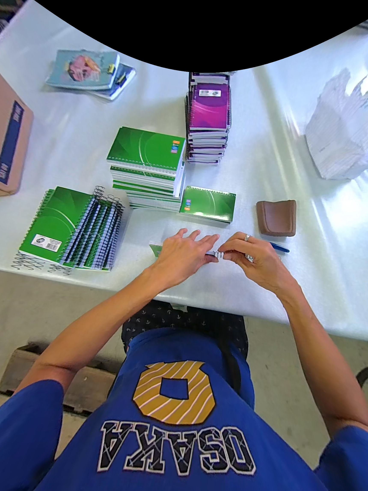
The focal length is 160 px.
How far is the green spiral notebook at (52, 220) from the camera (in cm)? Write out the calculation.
Opposite edges: (72, 190), (40, 258)
Physical size ~ 13.5 cm
Size in pixels = sqrt((72 - 40)**2 + (258 - 190)**2) = 75 px
Distance from the camera = focal length * physical size / size in pixels = 160 * 13.5 / 75 = 28.8 cm
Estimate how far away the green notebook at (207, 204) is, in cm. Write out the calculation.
Opposite edges: (182, 197), (234, 208)
Physical size ~ 13.6 cm
Size in pixels = sqrt((234 - 182)**2 + (208 - 197)**2) = 53 px
Distance from the camera = focal length * physical size / size in pixels = 160 * 13.6 / 53 = 41.1 cm
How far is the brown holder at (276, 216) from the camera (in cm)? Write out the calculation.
Opposite edges: (257, 217), (296, 217)
Physical size ~ 9.6 cm
Size in pixels = 296 - 257 = 39 px
Distance from the camera = focal length * physical size / size in pixels = 160 * 9.6 / 39 = 39.4 cm
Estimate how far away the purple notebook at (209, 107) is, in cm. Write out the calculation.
Opposite edges: (209, 83), (209, 130)
Physical size ~ 10.5 cm
Size in pixels = 130 - 83 = 47 px
Distance from the camera = focal length * physical size / size in pixels = 160 * 10.5 / 47 = 35.7 cm
